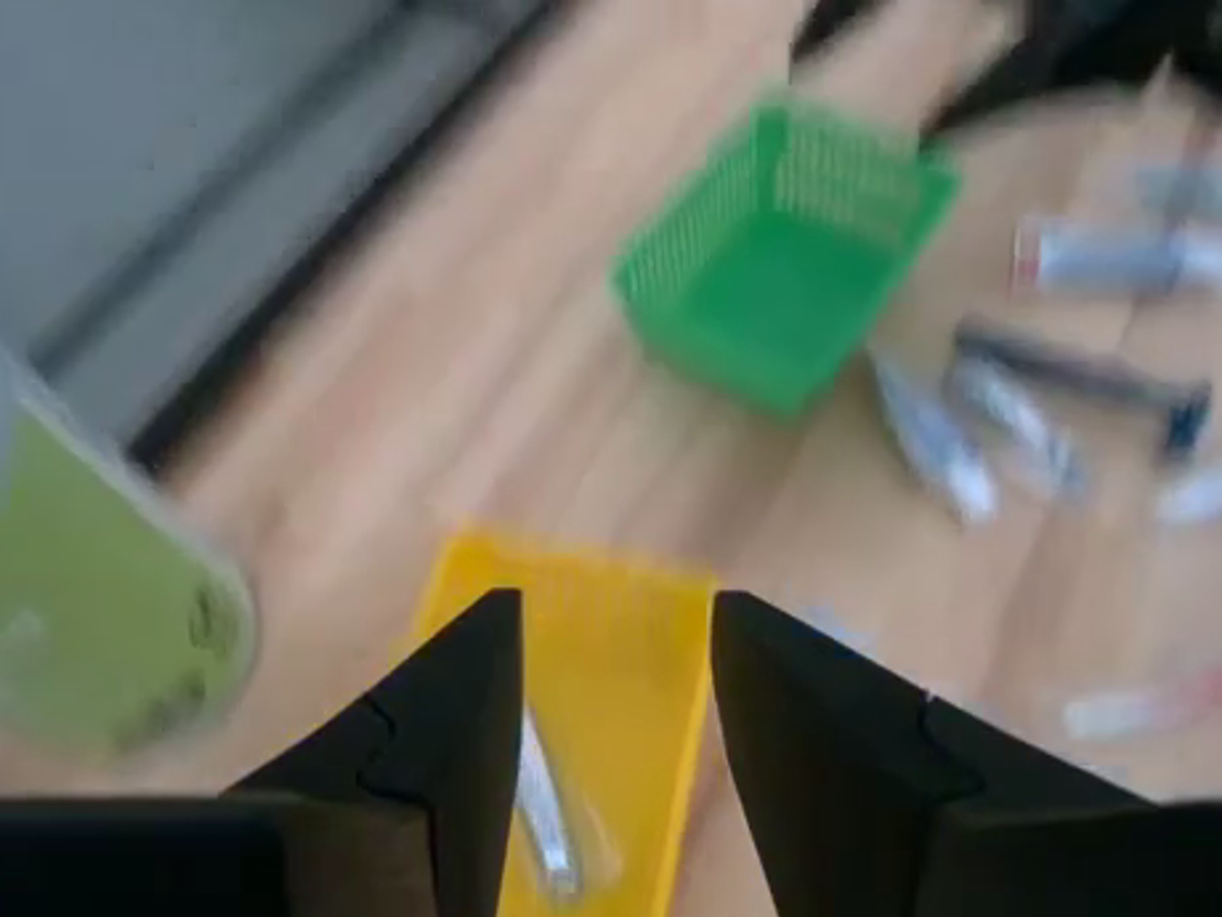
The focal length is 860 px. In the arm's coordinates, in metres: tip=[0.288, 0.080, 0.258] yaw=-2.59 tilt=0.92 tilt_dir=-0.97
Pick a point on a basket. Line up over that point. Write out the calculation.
Basket: pixel (763, 267)
Spot straight below the gripper: (618, 901)
Offset right in the picture ≈ 0.091 m
Offset up in the picture ≈ 0.307 m
Picture right, in the arm's axes = (cos(yaw), sin(yaw)) = (cos(-2.59), sin(-2.59)) = (-0.852, -0.524)
Picture up, in the arm's axes = (-sin(yaw), cos(yaw)) = (0.524, -0.852)
Move = offset right × picture right + offset up × picture up = 0.091 × (-0.852, -0.524) + 0.307 × (0.524, -0.852) = (0.083, -0.309) m
Target = tip + move = (0.288, 0.080) + (0.083, -0.309) = (0.371, -0.229) m
Length of the move = √(0.083² + (-0.309)²) = 0.320 m
Lined up before moving (within 0.02 m)? 0.320 ≥ 0.02, so no
